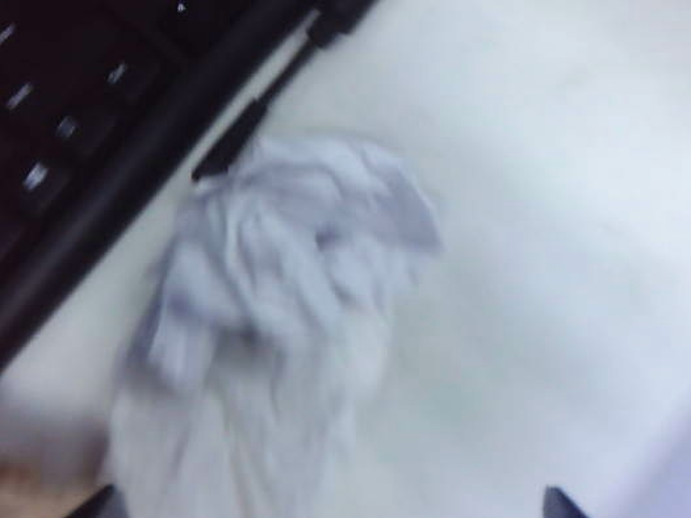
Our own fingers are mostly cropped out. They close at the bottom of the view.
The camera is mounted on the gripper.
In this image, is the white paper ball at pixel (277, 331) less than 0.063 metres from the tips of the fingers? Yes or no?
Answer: no
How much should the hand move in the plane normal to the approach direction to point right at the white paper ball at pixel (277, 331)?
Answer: 0.029 metres to the left and 0.041 metres down
